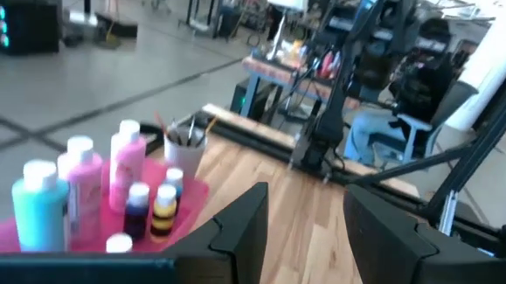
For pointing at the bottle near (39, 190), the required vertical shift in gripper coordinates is down.
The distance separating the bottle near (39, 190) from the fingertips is 0.338 metres.
